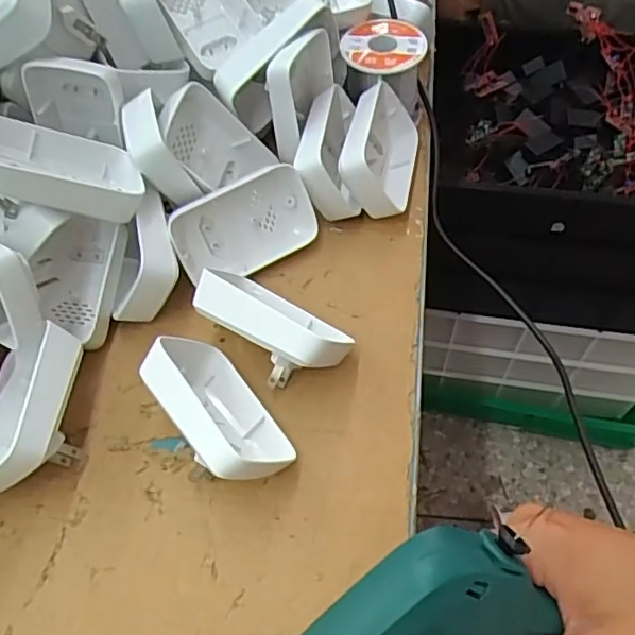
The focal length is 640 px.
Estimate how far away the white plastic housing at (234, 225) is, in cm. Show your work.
Edge pixels: (178, 260), (309, 198)
Physical size ≈ 9.8 cm
Size in the image = √((309 - 178)² + (260 - 198)²) = 145 px
Distance = focal length × physical size / size in the image = 640 × 9.8 / 145 = 43.3 cm
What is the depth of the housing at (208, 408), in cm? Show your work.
Edge pixels: (159, 336), (263, 477)
Physical size ≈ 10.0 cm
Size in the image = √((263 - 159)² + (477 - 336)²) = 175 px
Distance = focal length × physical size / size in the image = 640 × 10.0 / 175 = 36.6 cm
